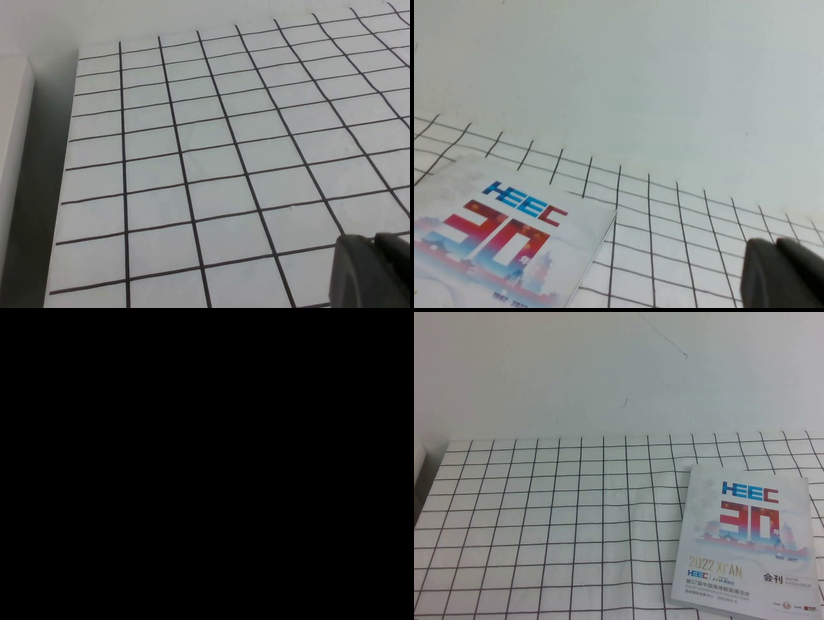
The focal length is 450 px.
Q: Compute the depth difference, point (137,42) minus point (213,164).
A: 7.7in
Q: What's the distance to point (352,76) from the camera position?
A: 19.5in
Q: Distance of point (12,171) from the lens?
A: 17.3in
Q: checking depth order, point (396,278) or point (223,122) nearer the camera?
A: point (396,278)
